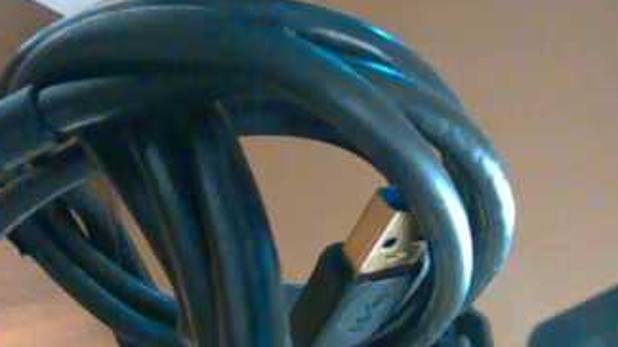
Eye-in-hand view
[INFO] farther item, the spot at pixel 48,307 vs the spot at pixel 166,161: the spot at pixel 48,307
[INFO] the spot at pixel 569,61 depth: 83.5 cm
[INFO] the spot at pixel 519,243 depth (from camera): 82.5 cm
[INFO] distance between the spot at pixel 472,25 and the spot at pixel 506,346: 43.2 cm
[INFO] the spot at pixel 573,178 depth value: 82.0 cm
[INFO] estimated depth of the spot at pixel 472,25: 86.2 cm
